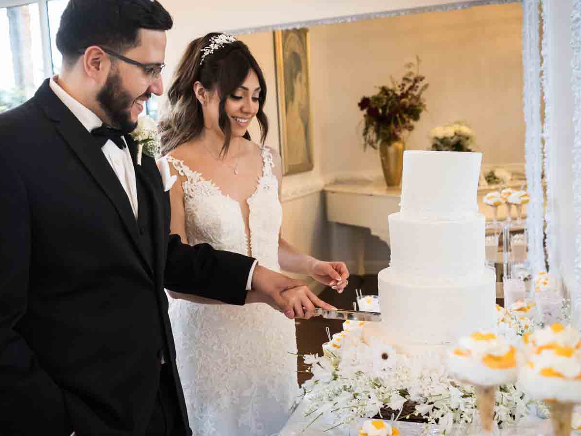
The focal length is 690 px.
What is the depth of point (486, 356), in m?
1.105
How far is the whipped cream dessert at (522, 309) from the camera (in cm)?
253.1
